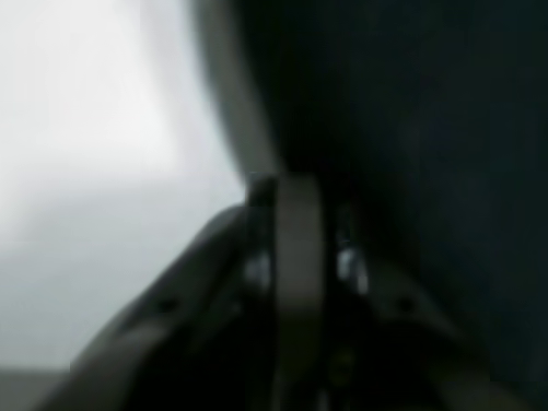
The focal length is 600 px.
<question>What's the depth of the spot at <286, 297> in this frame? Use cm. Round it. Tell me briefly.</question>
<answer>The z-distance from the camera to the spot at <286, 297> is 10 centimetres.</answer>
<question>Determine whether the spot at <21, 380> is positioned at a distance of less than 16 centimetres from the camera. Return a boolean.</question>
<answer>true</answer>
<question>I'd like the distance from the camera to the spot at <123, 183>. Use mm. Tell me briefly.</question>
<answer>From the lens, the spot at <123, 183> is about 125 millimetres away.</answer>
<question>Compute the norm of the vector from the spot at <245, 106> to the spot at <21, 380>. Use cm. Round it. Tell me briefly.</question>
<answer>The 3D distance between the spot at <245, 106> and the spot at <21, 380> comes to 7 centimetres.</answer>
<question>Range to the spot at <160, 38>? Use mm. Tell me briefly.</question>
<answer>The spot at <160, 38> has a depth from the camera of 126 millimetres.</answer>
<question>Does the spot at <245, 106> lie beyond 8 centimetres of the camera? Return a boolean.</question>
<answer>true</answer>
